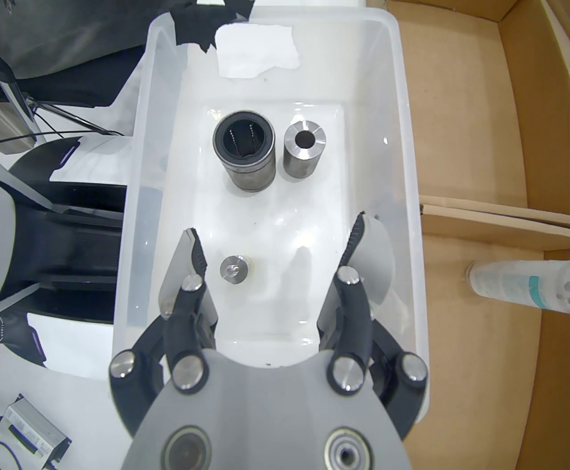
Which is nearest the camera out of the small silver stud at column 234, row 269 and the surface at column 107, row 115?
small silver stud at column 234, row 269
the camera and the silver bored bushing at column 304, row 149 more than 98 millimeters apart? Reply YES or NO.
YES
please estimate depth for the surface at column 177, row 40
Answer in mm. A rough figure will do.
177
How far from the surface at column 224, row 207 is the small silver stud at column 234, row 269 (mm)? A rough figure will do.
79
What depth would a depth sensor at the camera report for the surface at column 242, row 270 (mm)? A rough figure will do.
191
